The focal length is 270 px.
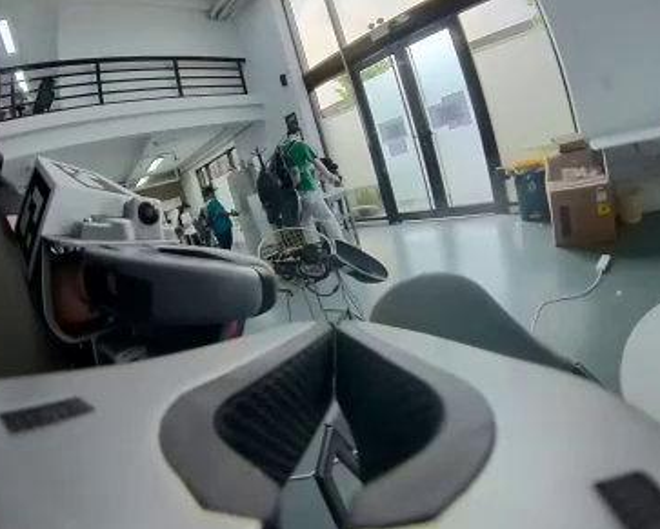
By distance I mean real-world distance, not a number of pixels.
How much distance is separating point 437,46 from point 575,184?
2135 millimetres

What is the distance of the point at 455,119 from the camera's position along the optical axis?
2.650 metres

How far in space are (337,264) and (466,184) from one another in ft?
7.376

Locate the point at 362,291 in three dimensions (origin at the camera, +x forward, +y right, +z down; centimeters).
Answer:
(222.0, 25.7, 21.9)

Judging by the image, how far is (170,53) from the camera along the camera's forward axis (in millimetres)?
3129

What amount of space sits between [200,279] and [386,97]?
370.6 cm

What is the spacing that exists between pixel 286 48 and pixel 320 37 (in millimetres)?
580

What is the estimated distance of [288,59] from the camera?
3.350 meters

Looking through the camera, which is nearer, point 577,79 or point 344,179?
point 577,79

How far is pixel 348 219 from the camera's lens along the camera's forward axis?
3810mm

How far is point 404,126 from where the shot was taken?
3.095 m

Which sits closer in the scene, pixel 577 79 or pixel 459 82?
pixel 577 79

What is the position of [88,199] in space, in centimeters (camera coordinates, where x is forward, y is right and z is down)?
(13.3, -14.7, -3.0)

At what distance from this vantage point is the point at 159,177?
19.355ft

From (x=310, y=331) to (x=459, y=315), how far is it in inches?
22.40

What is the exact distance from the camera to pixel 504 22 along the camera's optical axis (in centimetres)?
179.8

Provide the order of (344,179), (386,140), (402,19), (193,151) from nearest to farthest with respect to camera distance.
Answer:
1. (402,19)
2. (386,140)
3. (344,179)
4. (193,151)

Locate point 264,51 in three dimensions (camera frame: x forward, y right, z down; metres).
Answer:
(3.504, -1.108, -3.383)

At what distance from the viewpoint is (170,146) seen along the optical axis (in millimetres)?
4459

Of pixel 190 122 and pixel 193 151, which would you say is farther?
pixel 193 151

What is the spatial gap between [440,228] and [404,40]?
2326 millimetres

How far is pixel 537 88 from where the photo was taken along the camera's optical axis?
1969 millimetres

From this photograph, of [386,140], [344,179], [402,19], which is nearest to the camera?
[402,19]
